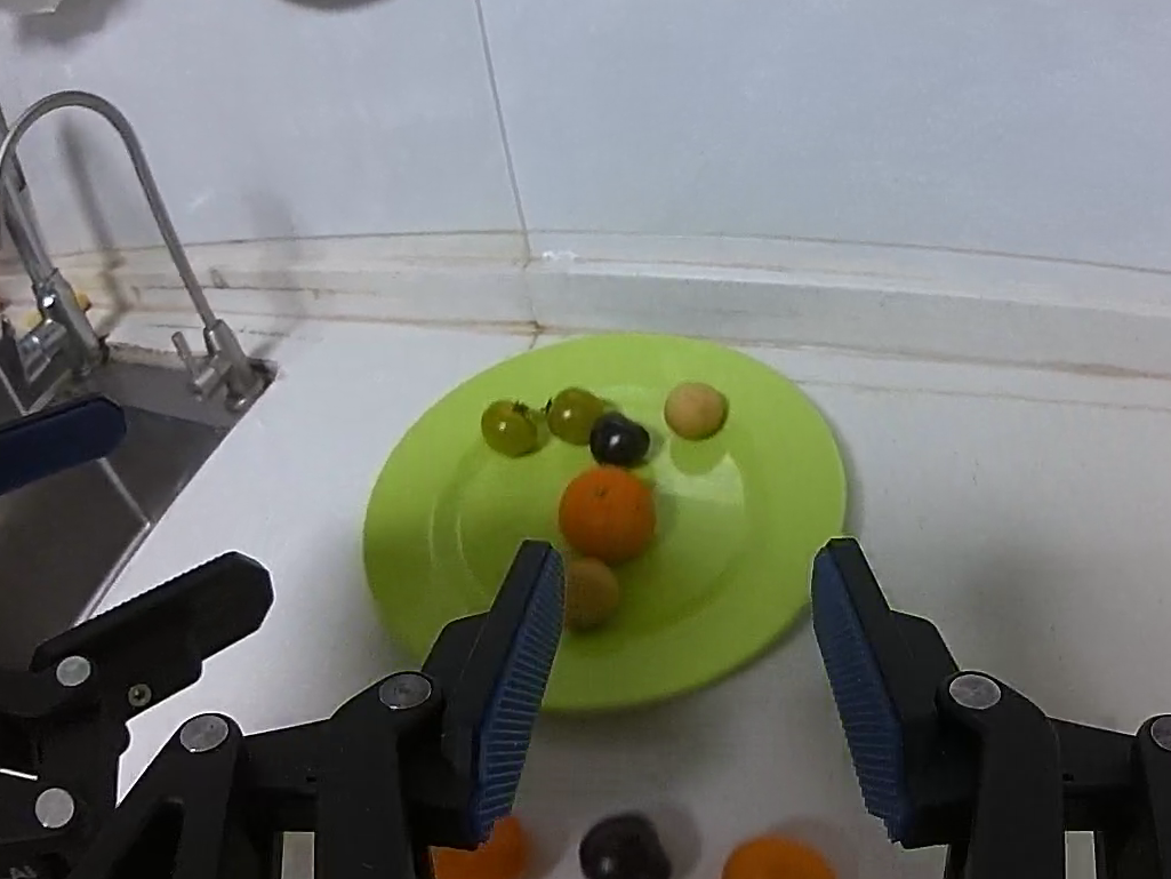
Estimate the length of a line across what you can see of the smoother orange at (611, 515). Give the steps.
Real span ~ 3.9 cm
Edge pixels: (563, 495), (653, 532)
Span in the image = sqrt((653 - 563)**2 + (532 - 495)**2) = 97 px
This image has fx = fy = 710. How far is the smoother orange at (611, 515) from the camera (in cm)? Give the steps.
Distance = focal length * real span / span in the image = 710 * 3.9 / 97 = 28.5 cm
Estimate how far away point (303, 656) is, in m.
0.258
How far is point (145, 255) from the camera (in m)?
0.514
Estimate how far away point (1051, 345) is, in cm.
35.6
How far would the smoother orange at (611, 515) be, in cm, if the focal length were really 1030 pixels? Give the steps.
Distance = focal length * real span / span in the image = 1030 * 3.9 / 97 = 41.4 cm
